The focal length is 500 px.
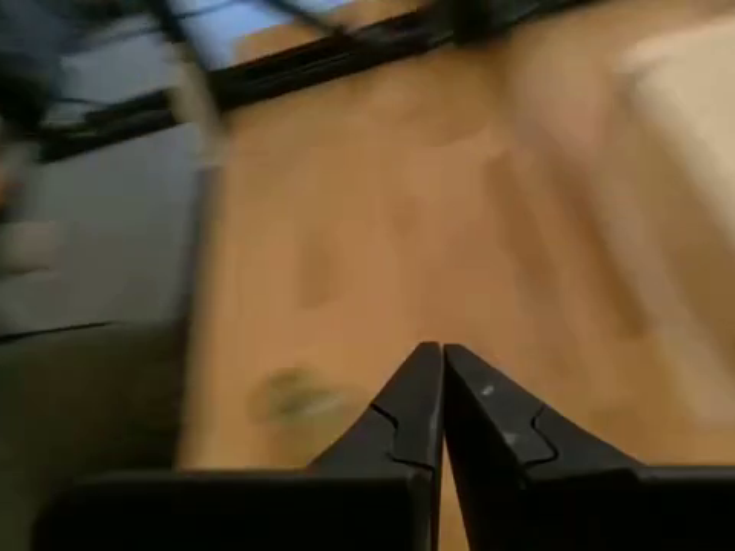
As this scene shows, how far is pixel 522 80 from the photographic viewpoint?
57.2 centimetres

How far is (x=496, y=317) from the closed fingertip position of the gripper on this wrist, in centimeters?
32.4

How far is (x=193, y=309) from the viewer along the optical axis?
0.512 metres

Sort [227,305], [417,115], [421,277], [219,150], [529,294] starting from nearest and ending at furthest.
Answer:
[529,294] → [421,277] → [227,305] → [417,115] → [219,150]

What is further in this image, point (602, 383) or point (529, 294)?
point (529, 294)

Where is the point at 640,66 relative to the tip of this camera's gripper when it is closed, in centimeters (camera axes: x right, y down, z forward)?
(16.8, -16.1, 21.4)

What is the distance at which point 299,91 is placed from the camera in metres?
0.674

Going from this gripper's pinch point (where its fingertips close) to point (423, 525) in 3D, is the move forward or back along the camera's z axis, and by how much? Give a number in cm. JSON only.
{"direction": "back", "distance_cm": 7.1}

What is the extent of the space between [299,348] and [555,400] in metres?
0.224

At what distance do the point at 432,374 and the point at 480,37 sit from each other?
64.9cm

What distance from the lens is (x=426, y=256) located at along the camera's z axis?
18.59 inches

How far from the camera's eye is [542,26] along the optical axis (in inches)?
24.25

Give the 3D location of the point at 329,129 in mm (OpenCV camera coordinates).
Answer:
(-45, -180, 613)

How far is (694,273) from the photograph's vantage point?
39.1 cm

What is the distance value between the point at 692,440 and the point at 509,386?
335mm

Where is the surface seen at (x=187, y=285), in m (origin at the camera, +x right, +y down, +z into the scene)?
(-0.188, 0.011, 0.533)

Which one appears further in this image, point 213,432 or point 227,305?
point 227,305

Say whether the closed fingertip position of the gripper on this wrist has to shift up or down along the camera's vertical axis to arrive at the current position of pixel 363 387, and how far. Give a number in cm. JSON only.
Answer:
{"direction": "down", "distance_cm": 7.6}

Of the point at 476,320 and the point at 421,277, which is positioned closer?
the point at 476,320

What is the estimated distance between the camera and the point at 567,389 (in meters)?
0.370

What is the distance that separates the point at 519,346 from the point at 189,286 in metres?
0.341

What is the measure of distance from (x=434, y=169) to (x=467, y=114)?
0.295ft

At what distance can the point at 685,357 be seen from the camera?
358 millimetres

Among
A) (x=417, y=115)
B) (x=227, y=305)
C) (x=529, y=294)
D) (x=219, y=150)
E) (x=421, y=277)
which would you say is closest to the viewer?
(x=529, y=294)

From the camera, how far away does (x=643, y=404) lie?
0.349 meters

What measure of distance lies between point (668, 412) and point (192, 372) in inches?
15.80

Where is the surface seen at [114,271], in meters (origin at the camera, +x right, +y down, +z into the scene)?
(-0.286, -0.004, 0.577)
